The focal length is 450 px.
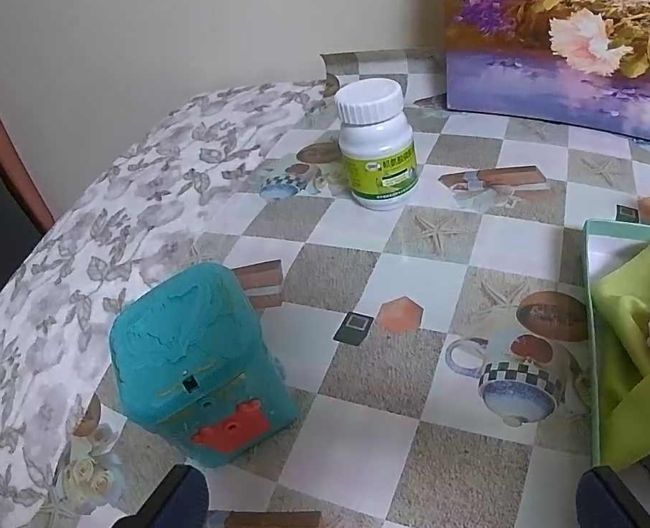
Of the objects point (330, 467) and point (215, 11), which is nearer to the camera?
point (330, 467)

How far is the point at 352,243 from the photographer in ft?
1.153

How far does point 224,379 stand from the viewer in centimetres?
19.5

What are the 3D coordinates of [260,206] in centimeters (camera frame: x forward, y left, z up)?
(42.3, 6.3, 5.6)

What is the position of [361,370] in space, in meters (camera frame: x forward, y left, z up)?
(0.268, -0.022, -0.066)

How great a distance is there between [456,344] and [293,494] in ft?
0.440

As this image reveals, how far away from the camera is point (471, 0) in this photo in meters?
0.399

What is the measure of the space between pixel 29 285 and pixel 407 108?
50.8cm

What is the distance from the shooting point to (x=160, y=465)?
253mm

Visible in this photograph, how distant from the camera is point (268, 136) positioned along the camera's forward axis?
0.528 meters

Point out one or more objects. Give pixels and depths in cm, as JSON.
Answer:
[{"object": "checked tablecloth", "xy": [449, 497], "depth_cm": 19.8}, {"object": "teal plastic box", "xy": [201, 363], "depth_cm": 19.3}, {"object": "white pill bottle", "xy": [376, 145], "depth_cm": 32.5}]

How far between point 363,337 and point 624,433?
0.170m

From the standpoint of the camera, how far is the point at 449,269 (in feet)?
1.010

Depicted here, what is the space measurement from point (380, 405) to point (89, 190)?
556 mm

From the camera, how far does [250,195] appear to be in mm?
441

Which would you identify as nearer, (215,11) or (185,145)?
(185,145)

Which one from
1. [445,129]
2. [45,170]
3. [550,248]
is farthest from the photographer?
[45,170]

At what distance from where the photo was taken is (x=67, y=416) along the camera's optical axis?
305mm
